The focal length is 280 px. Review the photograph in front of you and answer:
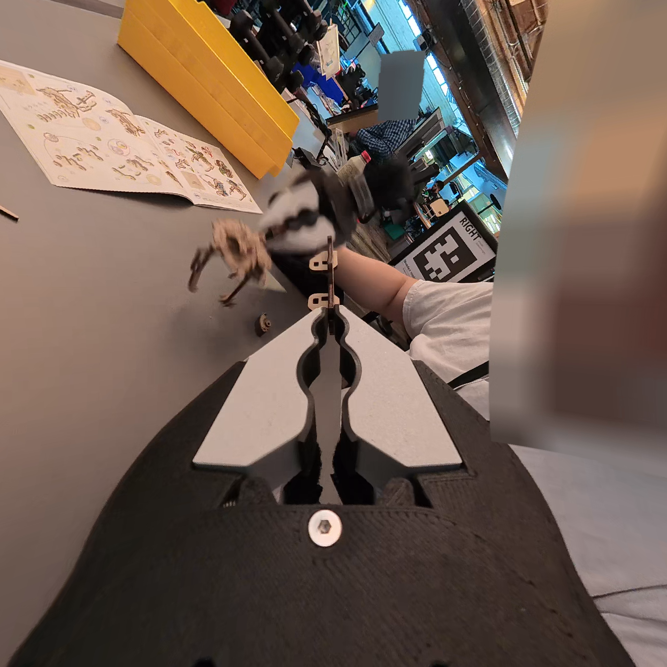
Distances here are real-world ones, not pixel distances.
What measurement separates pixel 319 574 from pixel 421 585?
0.63 inches

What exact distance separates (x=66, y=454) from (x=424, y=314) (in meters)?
0.487

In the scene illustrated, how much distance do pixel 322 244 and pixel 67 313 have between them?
9.10 inches

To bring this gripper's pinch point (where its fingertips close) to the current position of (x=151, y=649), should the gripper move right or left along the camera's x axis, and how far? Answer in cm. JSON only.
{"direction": "left", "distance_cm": 2.4}

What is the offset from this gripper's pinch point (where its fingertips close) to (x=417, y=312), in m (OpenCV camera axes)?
(0.157, -0.026, 0.370)

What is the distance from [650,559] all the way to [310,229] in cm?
40.4

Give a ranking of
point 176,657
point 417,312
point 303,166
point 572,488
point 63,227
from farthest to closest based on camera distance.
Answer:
point 303,166 > point 417,312 > point 572,488 > point 63,227 > point 176,657

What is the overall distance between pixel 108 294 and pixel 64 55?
33.9 centimetres

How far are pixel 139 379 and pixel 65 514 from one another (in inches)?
3.60

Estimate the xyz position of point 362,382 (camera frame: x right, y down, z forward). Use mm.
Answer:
(9, 15, 87)

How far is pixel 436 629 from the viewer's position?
4.0 cm

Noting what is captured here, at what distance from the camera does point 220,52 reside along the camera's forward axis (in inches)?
22.43

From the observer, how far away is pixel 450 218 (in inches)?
34.37

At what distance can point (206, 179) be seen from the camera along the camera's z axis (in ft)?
1.396

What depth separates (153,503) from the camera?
0.058 m

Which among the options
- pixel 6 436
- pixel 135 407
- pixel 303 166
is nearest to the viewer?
pixel 6 436

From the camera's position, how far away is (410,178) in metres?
0.305

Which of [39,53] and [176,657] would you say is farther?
[39,53]

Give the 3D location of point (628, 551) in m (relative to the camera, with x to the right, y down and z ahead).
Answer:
(0.239, 0.176, 0.226)

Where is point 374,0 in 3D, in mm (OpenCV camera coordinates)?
(664, -5425, 4555)

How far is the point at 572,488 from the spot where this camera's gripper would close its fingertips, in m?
0.299

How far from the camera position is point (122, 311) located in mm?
237

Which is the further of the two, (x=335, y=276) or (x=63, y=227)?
(x=335, y=276)

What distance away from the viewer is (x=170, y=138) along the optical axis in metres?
0.407

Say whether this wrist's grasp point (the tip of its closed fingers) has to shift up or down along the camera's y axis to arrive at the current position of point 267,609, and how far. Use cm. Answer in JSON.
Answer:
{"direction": "down", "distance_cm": 5.5}

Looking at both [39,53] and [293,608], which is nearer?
[293,608]

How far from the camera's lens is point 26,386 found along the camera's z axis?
172 mm
